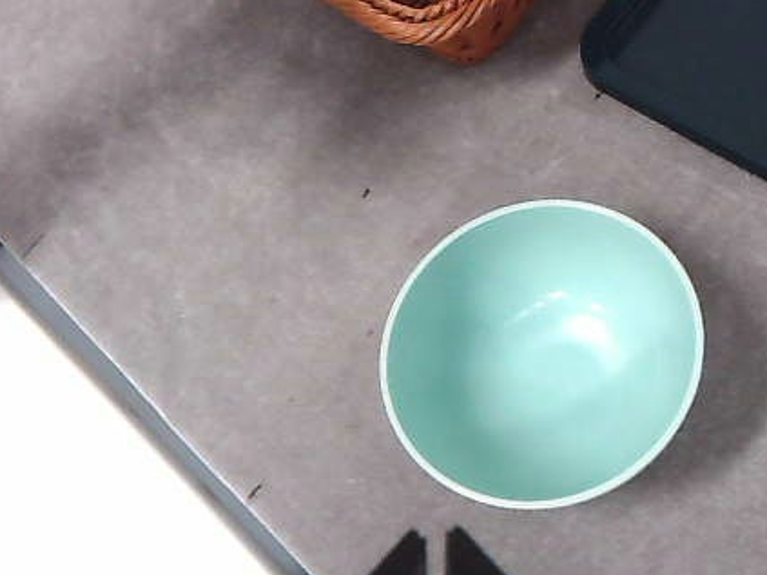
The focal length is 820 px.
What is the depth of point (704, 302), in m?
0.34
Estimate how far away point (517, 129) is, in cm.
39.8
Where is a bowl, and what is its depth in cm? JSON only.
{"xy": [543, 354], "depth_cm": 35.3}
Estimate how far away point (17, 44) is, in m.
0.55
